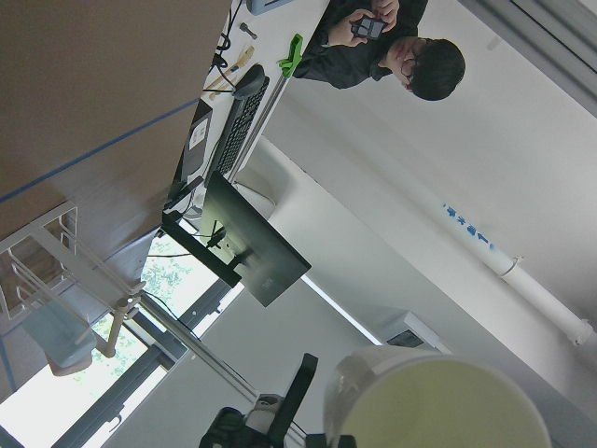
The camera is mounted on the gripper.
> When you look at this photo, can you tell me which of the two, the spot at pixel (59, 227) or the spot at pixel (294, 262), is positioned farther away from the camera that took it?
The spot at pixel (294, 262).
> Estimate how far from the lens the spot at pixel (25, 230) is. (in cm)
Approx. 58 centimetres.
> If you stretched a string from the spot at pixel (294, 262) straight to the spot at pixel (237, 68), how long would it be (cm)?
Approx. 48 centimetres.
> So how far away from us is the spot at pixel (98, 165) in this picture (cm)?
Approx. 63 centimetres.
